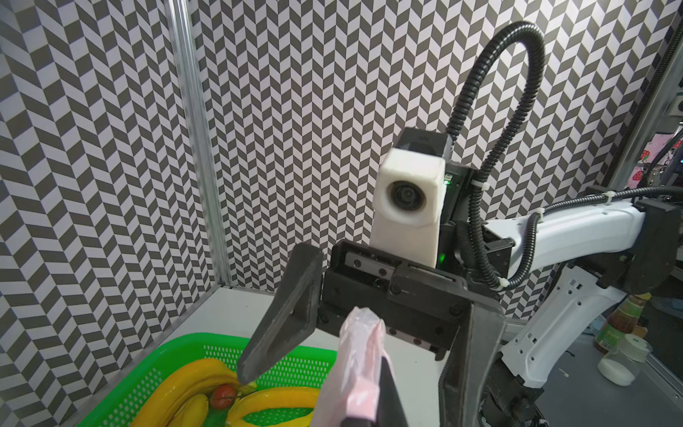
(1) So how far away from us is the point at (535, 130) in this picture? Report lengths in inches. Tell me briefly.
Solution: Approximately 21.0 inches.
(2) What distance is the strawberry located at (222, 395) from the camera at? Report lengths in inches. Tell me briefly.
Solution: Roughly 16.5 inches.
(3) From the camera, how far is the point at (432, 281)? Report lengths in inches. Answer in a sentence.
Solution: Its depth is about 5.9 inches.
